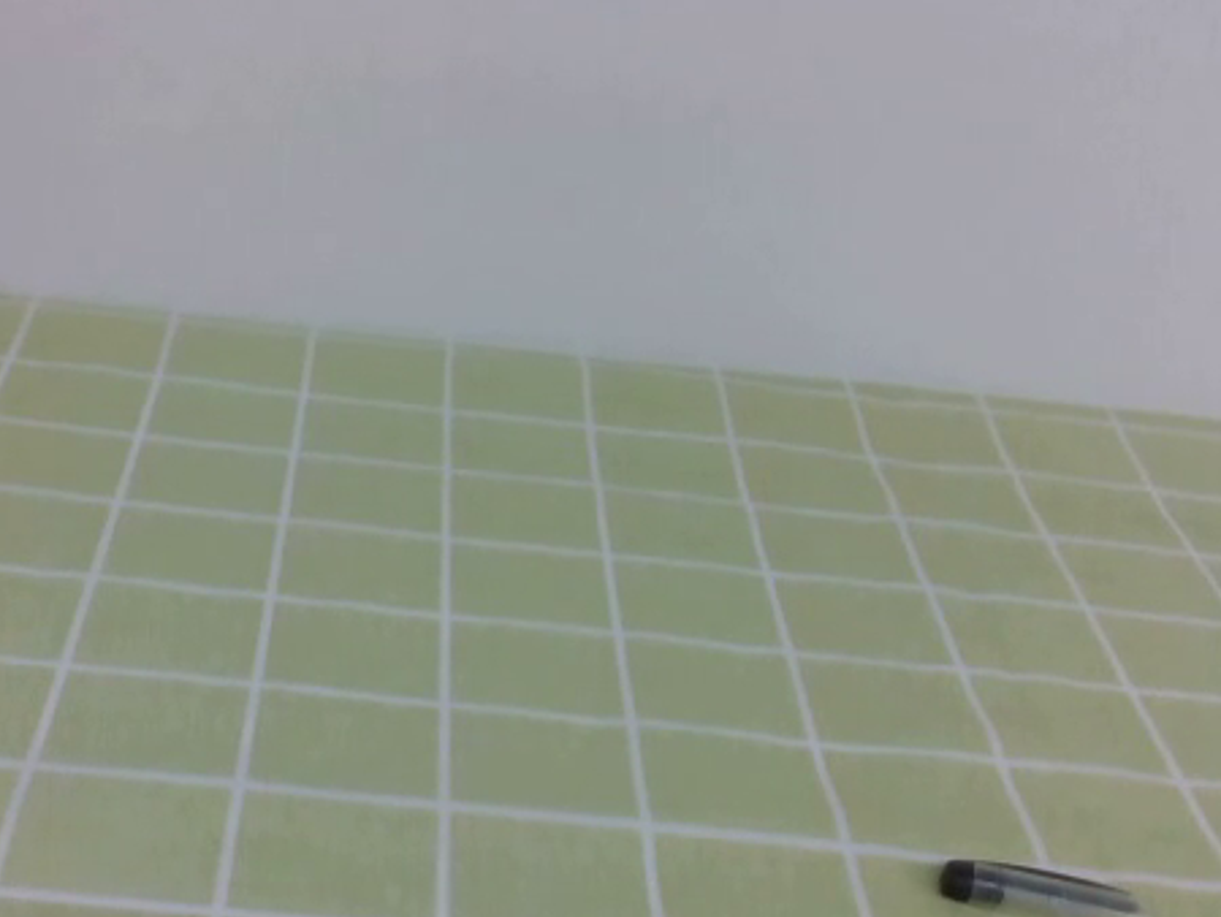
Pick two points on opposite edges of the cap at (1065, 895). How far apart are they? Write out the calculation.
Actual span ~ 5.0 cm
Edges: (939, 876), (1138, 906)
Apparent span = sqrt((1138 - 939)**2 + (906 - 876)**2) = 201 px
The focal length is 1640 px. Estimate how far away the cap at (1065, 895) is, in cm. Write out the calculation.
Distance = focal length * actual span / apparent span = 1640 * 5.0 / 201 = 40.8 cm
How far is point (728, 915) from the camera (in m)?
0.385
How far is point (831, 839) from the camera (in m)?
0.411
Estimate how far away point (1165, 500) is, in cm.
57.2
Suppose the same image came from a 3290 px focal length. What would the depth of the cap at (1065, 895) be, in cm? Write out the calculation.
Distance = focal length * actual span / apparent span = 3290 * 5.0 / 201 = 81.8 cm
